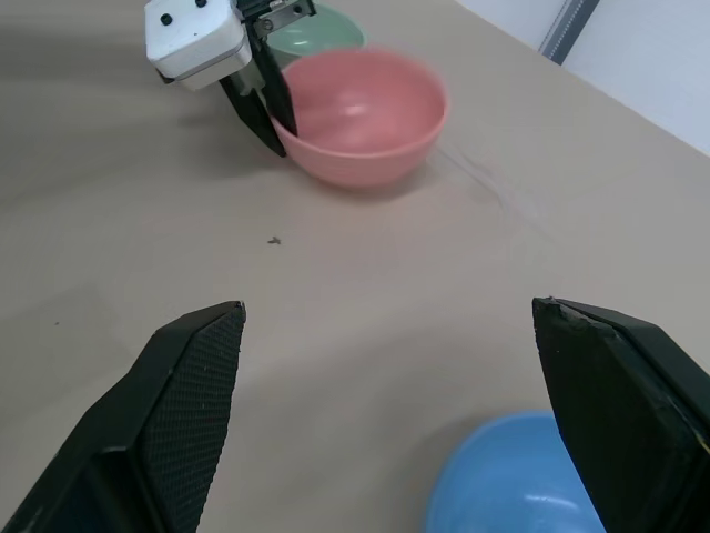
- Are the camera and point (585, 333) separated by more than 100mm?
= no
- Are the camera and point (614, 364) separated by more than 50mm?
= yes
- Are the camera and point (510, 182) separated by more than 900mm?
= no
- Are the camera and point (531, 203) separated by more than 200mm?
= yes
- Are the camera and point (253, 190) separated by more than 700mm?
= no
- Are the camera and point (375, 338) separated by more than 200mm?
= yes
